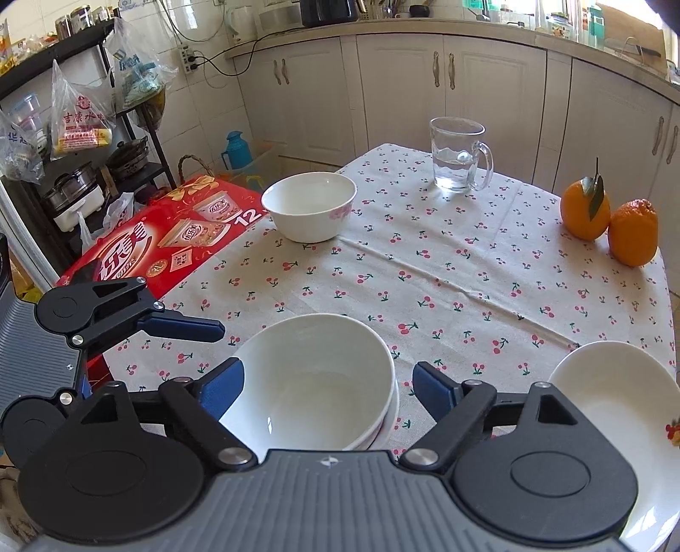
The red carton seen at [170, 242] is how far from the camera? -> Around 48.7 cm
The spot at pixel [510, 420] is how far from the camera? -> Around 7.7 cm
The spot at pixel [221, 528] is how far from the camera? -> Around 3.7 cm
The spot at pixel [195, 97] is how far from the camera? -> Around 139.0 cm
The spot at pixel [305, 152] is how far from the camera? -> Around 164.4 cm
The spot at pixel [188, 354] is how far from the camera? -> Around 28.7 cm
